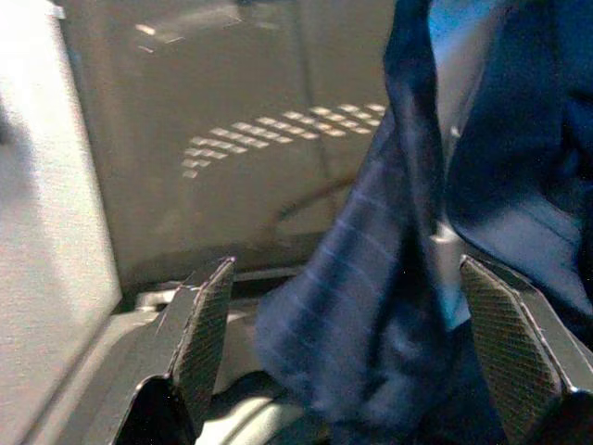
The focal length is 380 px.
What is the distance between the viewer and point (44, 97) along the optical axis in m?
0.442

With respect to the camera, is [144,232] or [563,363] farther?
[144,232]

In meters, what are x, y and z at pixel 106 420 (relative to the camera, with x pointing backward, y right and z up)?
(-0.061, -0.032, -0.033)

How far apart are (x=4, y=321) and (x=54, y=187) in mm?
167

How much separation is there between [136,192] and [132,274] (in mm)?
83

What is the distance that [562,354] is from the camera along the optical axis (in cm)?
6.9

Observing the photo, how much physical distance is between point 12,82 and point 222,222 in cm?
31.3

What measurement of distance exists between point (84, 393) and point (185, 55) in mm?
269

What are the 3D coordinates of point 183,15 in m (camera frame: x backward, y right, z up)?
(-0.300, -0.093, 0.165)

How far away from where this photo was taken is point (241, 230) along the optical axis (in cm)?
36.3

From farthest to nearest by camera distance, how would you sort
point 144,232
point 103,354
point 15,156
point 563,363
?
1. point 15,156
2. point 144,232
3. point 103,354
4. point 563,363

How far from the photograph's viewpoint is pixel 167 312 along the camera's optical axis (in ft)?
0.265

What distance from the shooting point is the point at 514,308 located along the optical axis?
81 mm

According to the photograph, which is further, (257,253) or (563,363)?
(257,253)

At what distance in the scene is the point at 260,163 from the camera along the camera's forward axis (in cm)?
34.4

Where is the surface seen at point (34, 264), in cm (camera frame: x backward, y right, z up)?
(-46.6, -33.0, -5.4)

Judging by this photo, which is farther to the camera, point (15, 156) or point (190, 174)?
point (15, 156)

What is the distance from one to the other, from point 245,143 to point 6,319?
0.343 metres

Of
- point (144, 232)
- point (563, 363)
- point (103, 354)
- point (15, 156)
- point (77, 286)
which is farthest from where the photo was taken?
point (77, 286)

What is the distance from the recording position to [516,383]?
0.079m

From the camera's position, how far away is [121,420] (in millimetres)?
61

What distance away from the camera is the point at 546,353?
7.1 cm

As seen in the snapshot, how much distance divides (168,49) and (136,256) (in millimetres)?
188
